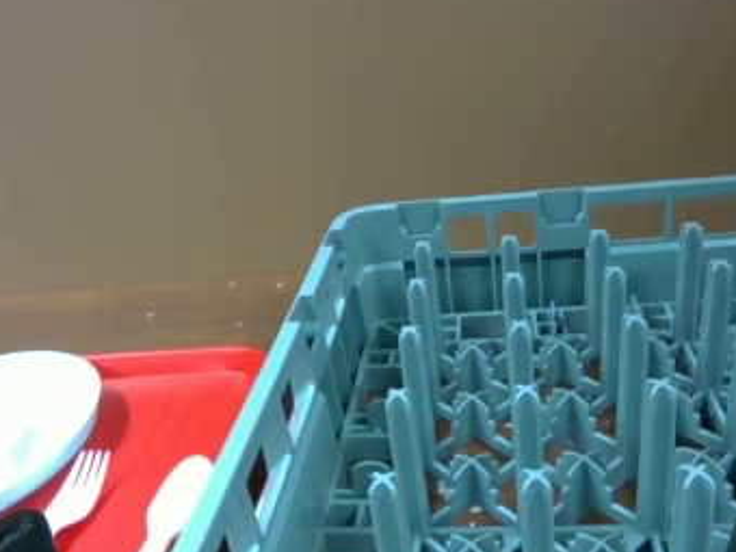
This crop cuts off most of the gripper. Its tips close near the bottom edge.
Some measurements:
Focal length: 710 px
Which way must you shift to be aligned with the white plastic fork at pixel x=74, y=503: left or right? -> left
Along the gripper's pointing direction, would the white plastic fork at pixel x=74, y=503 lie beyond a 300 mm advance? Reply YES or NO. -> NO.
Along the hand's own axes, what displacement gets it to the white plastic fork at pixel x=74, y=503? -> Left: 175 mm, down: 195 mm, forward: 226 mm.
